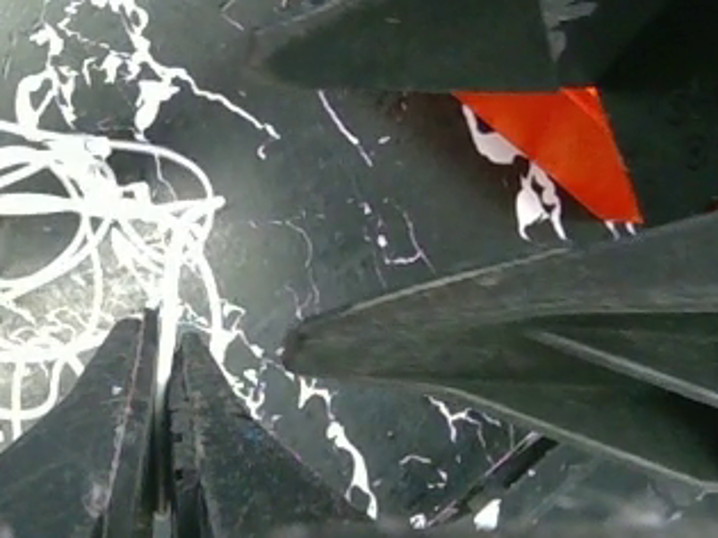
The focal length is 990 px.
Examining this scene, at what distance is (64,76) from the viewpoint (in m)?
0.29

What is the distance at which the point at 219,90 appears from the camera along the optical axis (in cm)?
32.3

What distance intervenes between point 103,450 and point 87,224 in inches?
8.79

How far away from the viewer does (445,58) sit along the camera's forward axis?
0.635ft

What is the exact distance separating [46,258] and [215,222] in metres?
0.06

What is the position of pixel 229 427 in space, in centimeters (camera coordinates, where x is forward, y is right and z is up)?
(9.7, -1.3, -1.6)

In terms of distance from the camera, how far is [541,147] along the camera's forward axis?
0.38 metres

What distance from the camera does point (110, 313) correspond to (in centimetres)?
30.7

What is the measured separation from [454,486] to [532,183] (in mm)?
120

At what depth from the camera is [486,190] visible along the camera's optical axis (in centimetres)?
38.8

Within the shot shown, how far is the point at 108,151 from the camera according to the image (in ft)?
0.99

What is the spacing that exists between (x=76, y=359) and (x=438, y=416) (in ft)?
0.47

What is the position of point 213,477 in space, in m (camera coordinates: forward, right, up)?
(0.084, -0.013, -0.018)

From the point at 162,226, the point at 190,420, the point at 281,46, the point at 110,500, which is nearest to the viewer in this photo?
the point at 110,500

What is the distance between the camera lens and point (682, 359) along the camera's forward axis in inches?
6.24

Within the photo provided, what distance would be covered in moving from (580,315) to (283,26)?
7.2 cm

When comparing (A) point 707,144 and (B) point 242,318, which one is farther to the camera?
(B) point 242,318

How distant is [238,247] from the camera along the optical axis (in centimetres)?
33.1

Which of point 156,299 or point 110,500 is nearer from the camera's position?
point 110,500

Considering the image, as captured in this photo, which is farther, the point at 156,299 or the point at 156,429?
the point at 156,299

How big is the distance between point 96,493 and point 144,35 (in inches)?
9.88

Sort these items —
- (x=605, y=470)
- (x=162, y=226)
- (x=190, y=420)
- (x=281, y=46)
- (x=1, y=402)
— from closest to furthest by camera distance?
(x=190, y=420), (x=281, y=46), (x=1, y=402), (x=162, y=226), (x=605, y=470)

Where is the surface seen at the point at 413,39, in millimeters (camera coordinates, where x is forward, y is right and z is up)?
(186, 9, 43)
